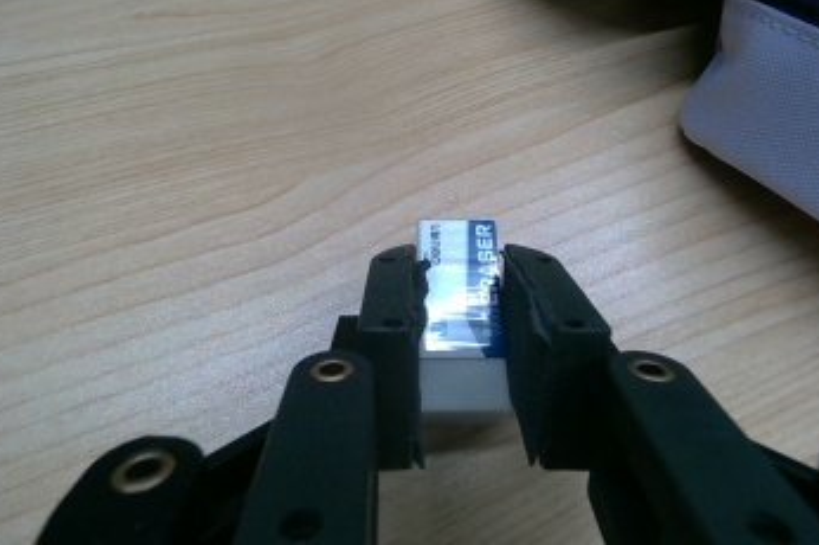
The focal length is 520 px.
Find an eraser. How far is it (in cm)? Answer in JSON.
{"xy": [462, 370], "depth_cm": 9.0}
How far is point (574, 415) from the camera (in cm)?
7.5
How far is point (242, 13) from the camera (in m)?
0.18
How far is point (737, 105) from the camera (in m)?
0.12
